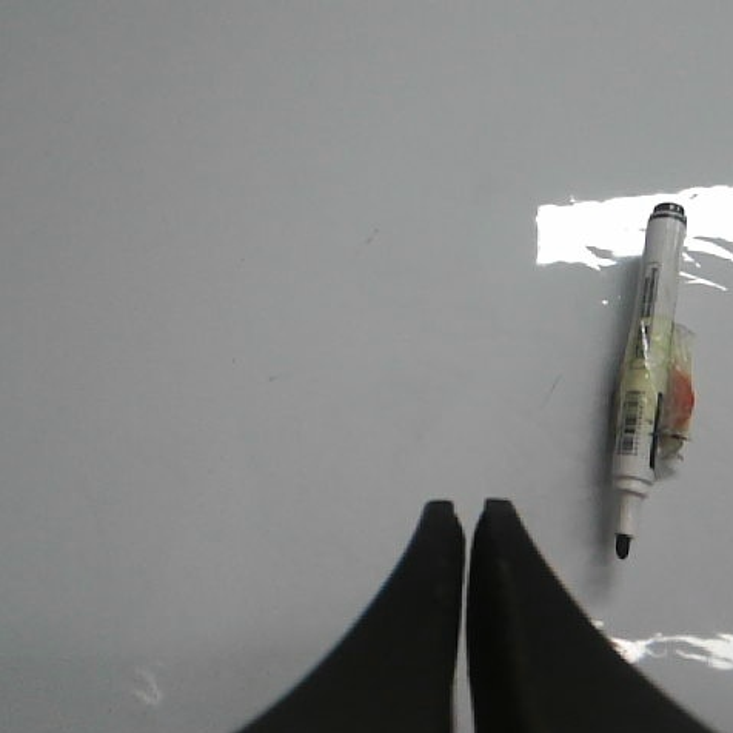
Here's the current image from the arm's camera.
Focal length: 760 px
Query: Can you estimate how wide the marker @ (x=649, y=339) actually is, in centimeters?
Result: 1.6 centimeters.
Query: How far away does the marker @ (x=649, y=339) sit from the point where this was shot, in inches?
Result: 11.1 inches.
